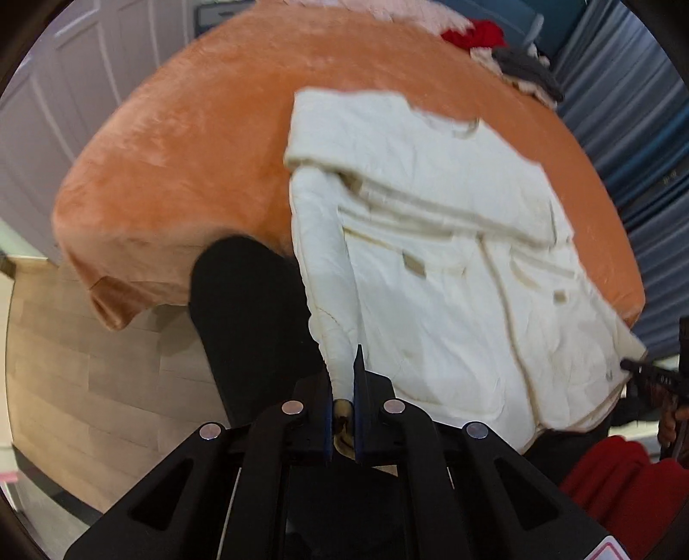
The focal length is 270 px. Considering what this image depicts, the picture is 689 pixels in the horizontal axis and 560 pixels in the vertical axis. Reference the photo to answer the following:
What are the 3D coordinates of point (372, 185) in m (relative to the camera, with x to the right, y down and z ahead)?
(0.024, -0.093, 0.227)

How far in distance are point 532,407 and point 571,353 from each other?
4.12 inches

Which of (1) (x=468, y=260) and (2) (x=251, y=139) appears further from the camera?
(2) (x=251, y=139)

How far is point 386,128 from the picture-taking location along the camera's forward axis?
27.5 cm

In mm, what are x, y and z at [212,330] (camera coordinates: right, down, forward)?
(-108, 33, 195)

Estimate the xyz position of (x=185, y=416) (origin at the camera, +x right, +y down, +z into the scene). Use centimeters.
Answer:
(-41.8, 33.0, 55.0)

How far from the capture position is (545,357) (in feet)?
0.712

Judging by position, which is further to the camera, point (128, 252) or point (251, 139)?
point (251, 139)

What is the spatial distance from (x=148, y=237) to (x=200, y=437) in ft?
0.914

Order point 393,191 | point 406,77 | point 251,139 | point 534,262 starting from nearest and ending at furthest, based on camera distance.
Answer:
point 393,191
point 534,262
point 251,139
point 406,77

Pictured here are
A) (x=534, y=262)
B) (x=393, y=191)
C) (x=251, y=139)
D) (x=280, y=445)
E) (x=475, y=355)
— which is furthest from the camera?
(x=251, y=139)

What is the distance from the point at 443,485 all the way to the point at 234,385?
172 mm

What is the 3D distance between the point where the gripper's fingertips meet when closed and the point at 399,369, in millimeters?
51

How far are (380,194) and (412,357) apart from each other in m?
0.143

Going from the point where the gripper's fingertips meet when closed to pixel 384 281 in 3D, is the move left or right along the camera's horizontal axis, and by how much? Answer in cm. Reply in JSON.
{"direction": "right", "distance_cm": 2.8}

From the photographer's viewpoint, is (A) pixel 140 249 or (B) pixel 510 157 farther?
(B) pixel 510 157

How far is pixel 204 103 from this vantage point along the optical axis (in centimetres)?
31.6

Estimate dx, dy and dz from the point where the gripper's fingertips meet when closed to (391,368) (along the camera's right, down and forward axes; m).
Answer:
(0.029, 0.015, 0.032)

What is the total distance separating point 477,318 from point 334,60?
0.628 m

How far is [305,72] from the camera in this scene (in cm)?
40.6

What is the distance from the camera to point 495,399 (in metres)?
0.180

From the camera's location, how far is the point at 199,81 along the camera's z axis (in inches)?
13.34

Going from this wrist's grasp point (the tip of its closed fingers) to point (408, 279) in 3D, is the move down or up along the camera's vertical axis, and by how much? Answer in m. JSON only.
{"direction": "up", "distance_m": 0.043}

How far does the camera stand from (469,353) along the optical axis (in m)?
0.191

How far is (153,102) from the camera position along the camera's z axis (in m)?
0.298

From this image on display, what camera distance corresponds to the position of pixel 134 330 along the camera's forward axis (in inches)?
23.08

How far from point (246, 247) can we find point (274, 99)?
0.980 ft
